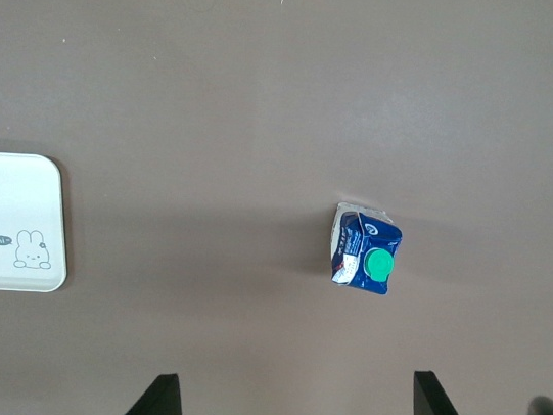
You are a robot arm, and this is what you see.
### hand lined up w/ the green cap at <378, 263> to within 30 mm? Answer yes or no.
No.

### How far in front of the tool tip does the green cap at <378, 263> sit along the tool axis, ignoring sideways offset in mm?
267 mm.

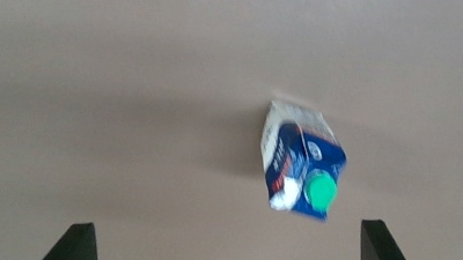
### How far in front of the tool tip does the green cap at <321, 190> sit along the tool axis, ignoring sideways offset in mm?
280 mm.

